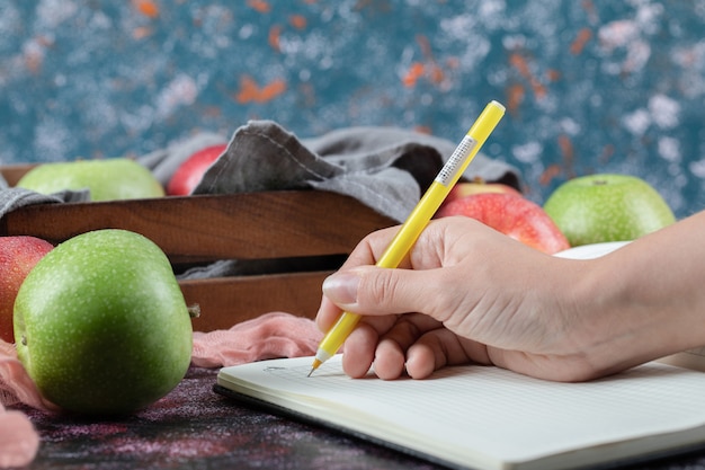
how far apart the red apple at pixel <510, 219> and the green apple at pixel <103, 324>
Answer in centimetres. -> ~30.5 cm
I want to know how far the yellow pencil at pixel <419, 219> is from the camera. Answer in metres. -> It's about 0.649 m away.
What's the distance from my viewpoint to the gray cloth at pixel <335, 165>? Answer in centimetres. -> Maybe 83.6 cm.
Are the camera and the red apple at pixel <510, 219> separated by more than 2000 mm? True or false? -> False
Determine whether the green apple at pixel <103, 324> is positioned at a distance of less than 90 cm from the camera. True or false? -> True
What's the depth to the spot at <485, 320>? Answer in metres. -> 0.606 m or so.
